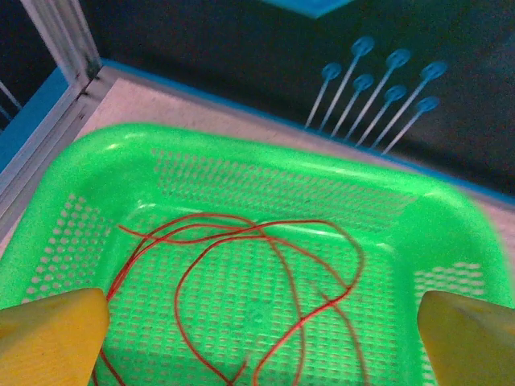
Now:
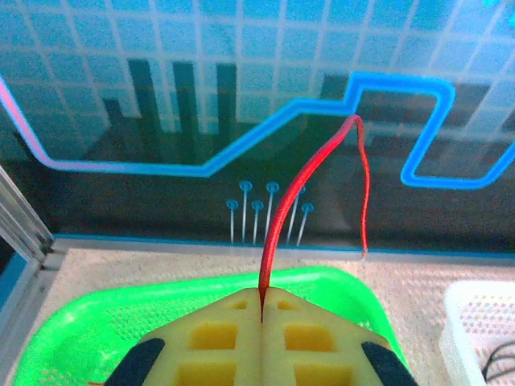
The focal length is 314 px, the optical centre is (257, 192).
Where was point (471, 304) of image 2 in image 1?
out of view
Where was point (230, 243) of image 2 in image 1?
[303, 126]
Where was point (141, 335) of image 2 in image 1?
[186, 197]
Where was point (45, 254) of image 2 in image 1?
[90, 80]
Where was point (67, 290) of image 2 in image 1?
[109, 124]
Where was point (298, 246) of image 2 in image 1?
[383, 154]
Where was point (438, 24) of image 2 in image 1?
out of view
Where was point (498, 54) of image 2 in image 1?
out of view
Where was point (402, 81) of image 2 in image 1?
out of view
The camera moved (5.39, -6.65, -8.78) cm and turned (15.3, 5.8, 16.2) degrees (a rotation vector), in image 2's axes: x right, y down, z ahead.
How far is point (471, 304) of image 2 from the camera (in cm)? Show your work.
In image 1: out of view, so can't triangulate
Estimated depth ≈ 37.4 cm
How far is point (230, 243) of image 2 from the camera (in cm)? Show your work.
In image 1: (303, 126)
Lens distortion: small
With the camera's turn undone = (303, 126) rotated by (-15.3, -5.8, -16.2) degrees = (262, 205)
Disparity in y = 205 − 243 = -38 px
Pixels from centre = 205 − 192 = 13 px
Depth = (focal length × move down − pixels from centre × move ahead) ÷ disparity = (314 × (-6.65) − 13 × (-8.78)) ÷ (-38) = (-2088.1 − (-114.14)) ÷ (-38) = -1973.96 ÷ (-38) = 51.9 cm
